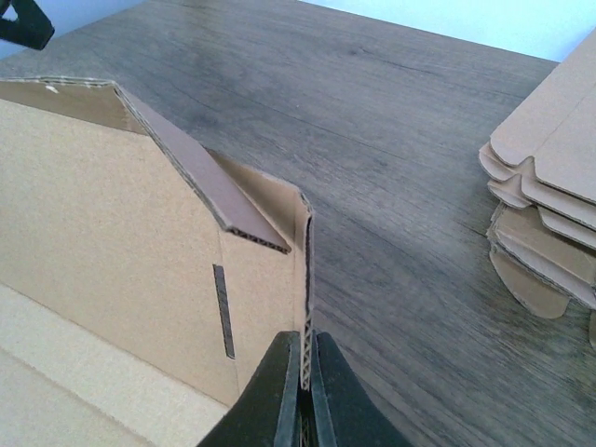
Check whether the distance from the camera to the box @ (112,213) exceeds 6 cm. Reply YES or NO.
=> YES
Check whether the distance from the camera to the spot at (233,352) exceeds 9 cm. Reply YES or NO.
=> YES
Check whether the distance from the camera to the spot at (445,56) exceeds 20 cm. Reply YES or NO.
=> YES
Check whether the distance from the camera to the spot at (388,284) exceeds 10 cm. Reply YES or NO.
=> YES
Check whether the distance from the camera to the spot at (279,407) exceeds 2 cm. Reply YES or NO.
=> YES
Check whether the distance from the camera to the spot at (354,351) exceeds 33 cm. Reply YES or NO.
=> NO
